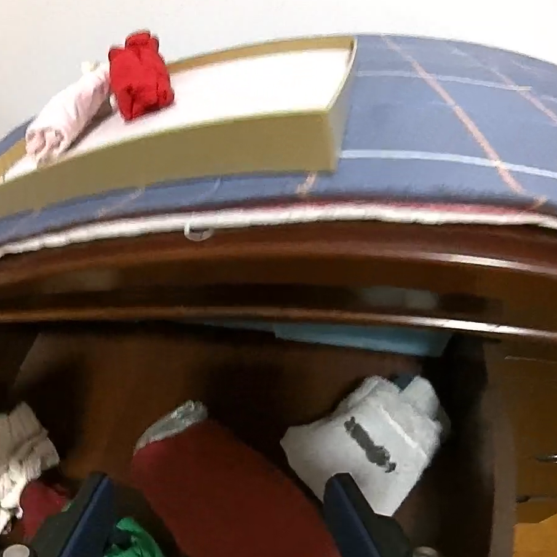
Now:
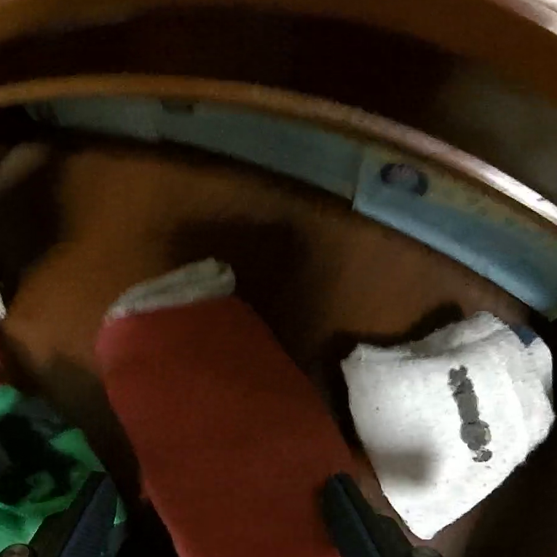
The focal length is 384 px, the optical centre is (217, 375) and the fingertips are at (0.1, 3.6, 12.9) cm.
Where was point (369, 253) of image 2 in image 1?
[294, 364]
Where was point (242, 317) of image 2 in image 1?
[216, 430]
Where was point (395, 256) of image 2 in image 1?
[312, 360]
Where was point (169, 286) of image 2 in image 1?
[169, 422]
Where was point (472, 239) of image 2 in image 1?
[358, 330]
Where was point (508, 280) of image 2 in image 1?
[397, 346]
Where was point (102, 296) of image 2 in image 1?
[128, 438]
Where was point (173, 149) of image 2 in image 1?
[152, 325]
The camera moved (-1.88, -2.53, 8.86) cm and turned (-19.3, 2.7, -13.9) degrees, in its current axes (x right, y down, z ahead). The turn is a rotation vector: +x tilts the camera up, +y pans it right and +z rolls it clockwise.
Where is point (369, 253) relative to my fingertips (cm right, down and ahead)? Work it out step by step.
Same point in image 1: (294, 364)
Lens distortion: too large to triangulate
Depth ≈ 16.3 cm
Right of the camera ≈ 7.1 cm
Down from the camera ≈ -5.7 cm
Offset = (right, down, depth) - fingertips = (7.1, -5.7, 16.3) - (0.1, 3.6, 12.9) = (7.0, -9.3, 3.4) cm
Between the fingers? no
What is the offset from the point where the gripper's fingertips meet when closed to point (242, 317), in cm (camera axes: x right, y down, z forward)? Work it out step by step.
Same point in image 1: (216, 430)
Lens distortion: small
Without the rotation = (216, 430) rotated by (19.3, -2.7, 13.9) degrees = (200, 296)
Shift in x = 200 - 242 = -42 px
Pixels from centre = 200 - 217 = -17 px
Depth = (focal length * move right - pixels from centre * move ahead) / shift = (384 * (-1.88) - (-17) * 8.86) / (-42) = (-721.92 - (-150.62)) / (-42) = -571.3 / (-42) = 13.6 cm
Right of the camera = (x - centre x) * depth / focal length = (242 - 217) * 13.6 / 384 = 0.9 cm
Down from the camera = (y - centre y) * depth / focal length = (317 - 375) * 13.6 / 384 = -2.1 cm
Offset = (right, down, depth) - fingertips = (0.9, -2.1, 13.6) - (0.1, 3.6, 12.9) = (0.8, -5.7, 0.7) cm
Between the fingers? no
